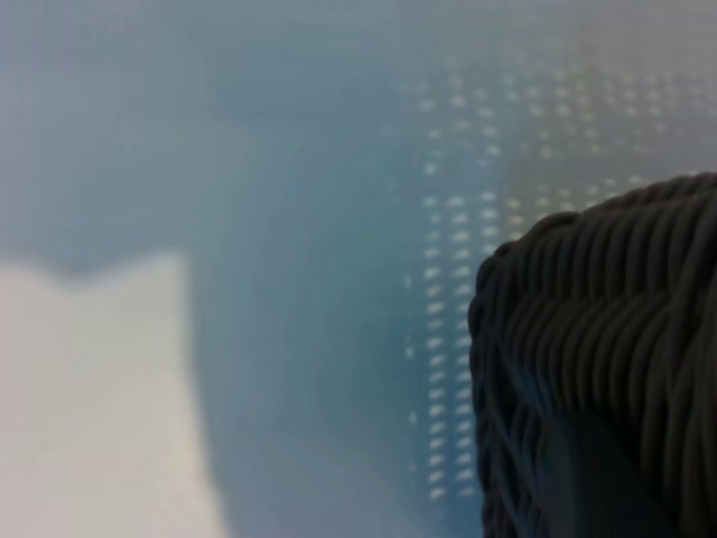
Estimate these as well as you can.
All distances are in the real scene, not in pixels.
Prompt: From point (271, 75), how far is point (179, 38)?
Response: 2.4 cm

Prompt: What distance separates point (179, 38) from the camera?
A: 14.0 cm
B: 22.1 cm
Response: A

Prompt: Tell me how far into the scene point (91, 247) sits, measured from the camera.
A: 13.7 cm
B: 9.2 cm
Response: A

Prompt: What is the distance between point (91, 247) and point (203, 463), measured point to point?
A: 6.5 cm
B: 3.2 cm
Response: A

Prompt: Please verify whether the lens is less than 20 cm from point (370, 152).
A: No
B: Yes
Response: B

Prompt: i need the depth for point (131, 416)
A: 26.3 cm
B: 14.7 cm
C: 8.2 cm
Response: B

